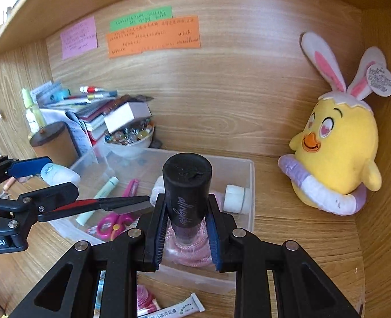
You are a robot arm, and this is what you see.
(1) Does the black-capped spray bottle seen at (188, 187) or the point at (306, 185) sit farther from the camera?
Solution: The point at (306, 185).
(2) Range to the point at (185, 101)?
Solution: 13.3 inches.
(3) Depth to the point at (259, 154), please.
Solution: 14.1 inches.
(4) Could you estimate how far the point at (257, 148) is from the camera?
Solution: 13.9 inches.
(5) How far is the point at (167, 9) from me, looking through this camera?
Solution: 9.0 inches.
(6) The point at (67, 169) nearer to the lens than the point at (177, 101)? Answer yes or no.
Solution: Yes.
